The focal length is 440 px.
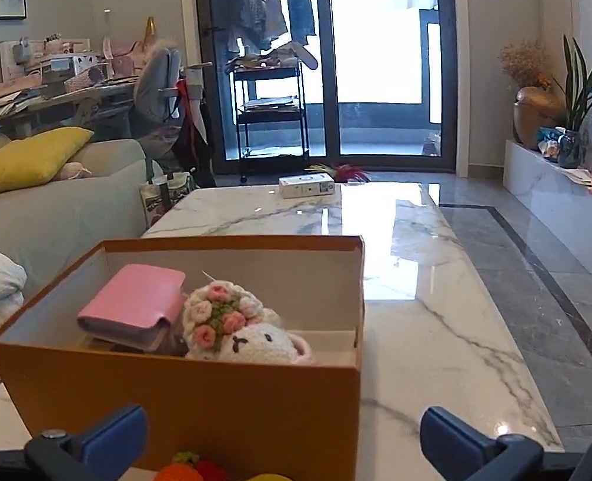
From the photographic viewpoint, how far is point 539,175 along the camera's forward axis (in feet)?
6.576

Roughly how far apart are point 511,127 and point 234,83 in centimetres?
183.7

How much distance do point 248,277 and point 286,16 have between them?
2969 mm

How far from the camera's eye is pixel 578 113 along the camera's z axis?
1.723 m

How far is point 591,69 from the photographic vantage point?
67.28 inches

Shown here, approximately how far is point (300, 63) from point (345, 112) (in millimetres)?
620

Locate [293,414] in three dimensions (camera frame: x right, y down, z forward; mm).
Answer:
(-2, 108, 260)

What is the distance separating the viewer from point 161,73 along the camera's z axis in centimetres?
197.9

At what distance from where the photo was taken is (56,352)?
0.892 ft

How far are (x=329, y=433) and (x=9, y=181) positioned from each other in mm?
1627

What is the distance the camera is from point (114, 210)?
4.703 feet

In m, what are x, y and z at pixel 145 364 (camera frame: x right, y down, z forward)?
(-0.097, 0.078, 0.262)

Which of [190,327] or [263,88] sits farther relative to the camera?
[263,88]

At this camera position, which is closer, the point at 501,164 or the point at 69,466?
the point at 69,466

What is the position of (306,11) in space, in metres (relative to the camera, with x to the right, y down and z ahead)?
(0.082, -1.658, 2.864)

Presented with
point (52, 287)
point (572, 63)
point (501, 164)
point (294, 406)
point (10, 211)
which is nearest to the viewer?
point (294, 406)

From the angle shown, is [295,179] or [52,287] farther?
[295,179]

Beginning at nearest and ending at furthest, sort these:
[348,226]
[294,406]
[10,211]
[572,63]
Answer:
1. [294,406]
2. [348,226]
3. [10,211]
4. [572,63]

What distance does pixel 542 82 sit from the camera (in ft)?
6.879

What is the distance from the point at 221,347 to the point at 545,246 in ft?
5.926

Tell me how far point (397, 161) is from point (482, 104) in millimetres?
724

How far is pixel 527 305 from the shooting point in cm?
128.3

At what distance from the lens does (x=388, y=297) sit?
55.6 cm
